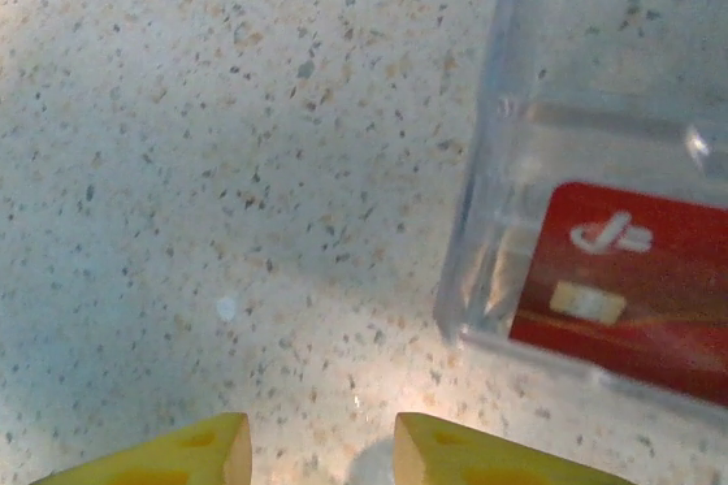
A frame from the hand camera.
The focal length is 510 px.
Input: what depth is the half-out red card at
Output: 108 mm
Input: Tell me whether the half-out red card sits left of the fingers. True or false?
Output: false
